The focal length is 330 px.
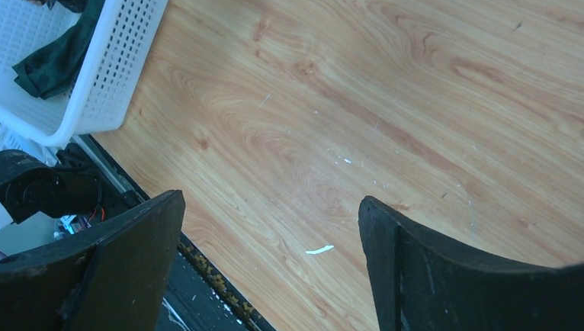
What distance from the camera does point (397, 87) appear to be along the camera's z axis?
0.36 m

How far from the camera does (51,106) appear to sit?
50.6cm

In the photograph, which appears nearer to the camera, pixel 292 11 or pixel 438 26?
pixel 438 26

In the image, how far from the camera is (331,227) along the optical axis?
37.6 centimetres

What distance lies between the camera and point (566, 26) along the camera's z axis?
0.31 metres

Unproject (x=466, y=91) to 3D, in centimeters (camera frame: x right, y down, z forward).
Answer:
(17.9, -7.6, 33.8)

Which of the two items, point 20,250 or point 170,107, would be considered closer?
point 170,107

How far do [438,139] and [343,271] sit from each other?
175 mm

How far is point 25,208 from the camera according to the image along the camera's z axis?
0.39 meters

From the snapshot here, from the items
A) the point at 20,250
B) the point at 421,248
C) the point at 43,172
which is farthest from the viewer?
the point at 20,250

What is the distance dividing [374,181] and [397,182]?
24 millimetres

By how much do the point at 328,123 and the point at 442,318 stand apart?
0.33 m

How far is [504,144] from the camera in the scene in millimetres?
323

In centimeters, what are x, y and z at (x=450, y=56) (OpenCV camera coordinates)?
(16.7, -11.5, 34.5)

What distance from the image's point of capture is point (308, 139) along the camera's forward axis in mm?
393

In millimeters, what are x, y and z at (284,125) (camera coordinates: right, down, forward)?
(-9, -50, 405)

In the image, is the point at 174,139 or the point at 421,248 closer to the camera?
the point at 421,248

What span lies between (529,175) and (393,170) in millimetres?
124

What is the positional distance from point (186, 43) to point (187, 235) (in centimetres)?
27.5

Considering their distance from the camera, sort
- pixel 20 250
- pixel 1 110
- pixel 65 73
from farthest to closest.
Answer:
pixel 20 250, pixel 65 73, pixel 1 110

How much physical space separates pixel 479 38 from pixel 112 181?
52.2cm

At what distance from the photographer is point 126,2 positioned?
1.314 feet

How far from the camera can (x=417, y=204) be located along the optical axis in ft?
1.14
